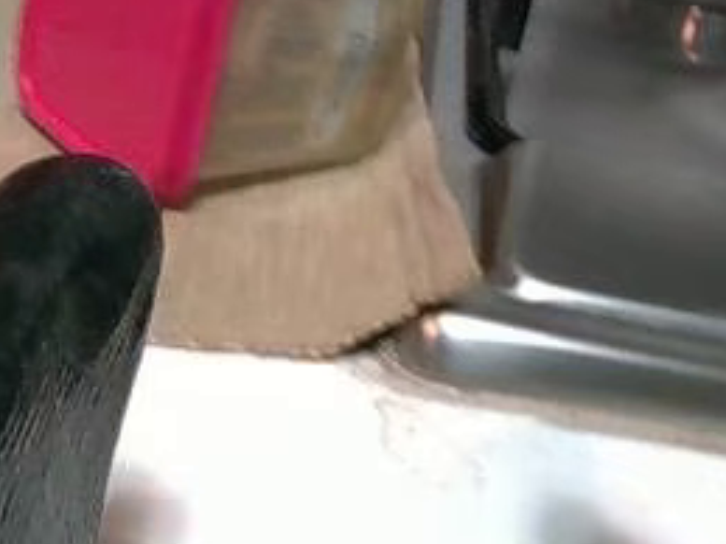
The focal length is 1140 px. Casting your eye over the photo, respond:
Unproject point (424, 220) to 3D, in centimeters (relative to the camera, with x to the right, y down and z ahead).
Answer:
(1.3, -1.1, 22.9)

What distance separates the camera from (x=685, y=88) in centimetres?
33.8

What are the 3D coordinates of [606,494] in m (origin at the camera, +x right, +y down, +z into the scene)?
(0.038, 0.034, 0.181)

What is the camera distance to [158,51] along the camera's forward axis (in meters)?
0.213

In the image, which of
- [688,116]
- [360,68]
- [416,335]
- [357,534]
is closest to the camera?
[357,534]

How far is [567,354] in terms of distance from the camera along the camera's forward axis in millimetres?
194

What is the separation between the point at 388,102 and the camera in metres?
0.258

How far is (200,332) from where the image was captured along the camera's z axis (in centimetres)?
19.4

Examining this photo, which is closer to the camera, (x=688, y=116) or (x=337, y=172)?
(x=337, y=172)

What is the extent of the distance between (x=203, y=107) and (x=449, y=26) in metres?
0.158

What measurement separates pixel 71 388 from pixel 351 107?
0.582 feet

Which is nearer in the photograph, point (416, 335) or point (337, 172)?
point (416, 335)

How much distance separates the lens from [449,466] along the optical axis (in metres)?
0.180

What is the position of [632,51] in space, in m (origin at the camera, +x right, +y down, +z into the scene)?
(0.087, -0.071, 0.357)

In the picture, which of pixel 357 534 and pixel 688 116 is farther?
pixel 688 116

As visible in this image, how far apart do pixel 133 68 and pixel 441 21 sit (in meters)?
0.162

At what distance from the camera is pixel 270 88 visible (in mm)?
225

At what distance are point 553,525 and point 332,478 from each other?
3.4cm

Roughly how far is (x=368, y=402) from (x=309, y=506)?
0.025 m

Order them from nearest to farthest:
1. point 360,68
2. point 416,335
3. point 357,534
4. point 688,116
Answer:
point 357,534 → point 416,335 → point 360,68 → point 688,116

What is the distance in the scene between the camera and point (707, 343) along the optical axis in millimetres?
199

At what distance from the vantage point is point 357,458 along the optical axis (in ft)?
0.584

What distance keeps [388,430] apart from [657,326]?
0.052 metres
